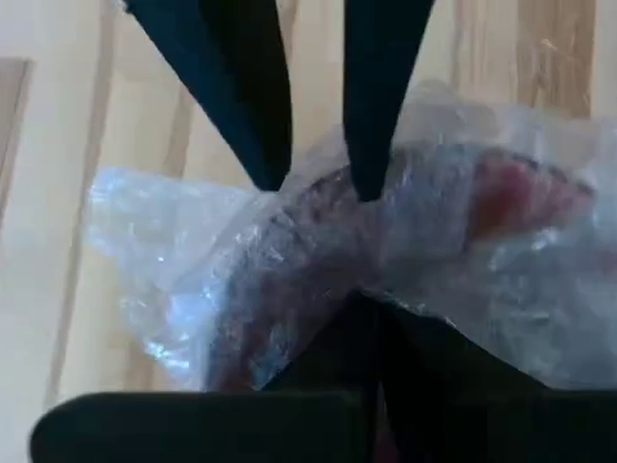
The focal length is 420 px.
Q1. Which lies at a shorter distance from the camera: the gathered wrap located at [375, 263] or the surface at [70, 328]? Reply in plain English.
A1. Comparing how far the gathered wrap located at [375, 263] and the surface at [70, 328] are from the camera, the nearer is the gathered wrap located at [375, 263].

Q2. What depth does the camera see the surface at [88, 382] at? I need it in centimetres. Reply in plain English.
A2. The depth of the surface at [88, 382] is 16 cm.

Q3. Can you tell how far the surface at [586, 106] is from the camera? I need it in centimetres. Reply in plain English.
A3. The estimated depth of the surface at [586, 106] from the camera is 14 cm.

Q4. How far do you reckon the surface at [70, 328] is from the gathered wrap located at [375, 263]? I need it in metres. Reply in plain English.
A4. The distance of the surface at [70, 328] from the gathered wrap located at [375, 263] is about 0.13 m.

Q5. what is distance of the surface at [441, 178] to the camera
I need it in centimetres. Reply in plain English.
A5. The distance between the lens and the surface at [441, 178] is 10 cm.

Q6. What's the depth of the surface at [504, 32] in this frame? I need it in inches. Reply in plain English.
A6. From the viewpoint of this photo, the surface at [504, 32] is 6 in away.

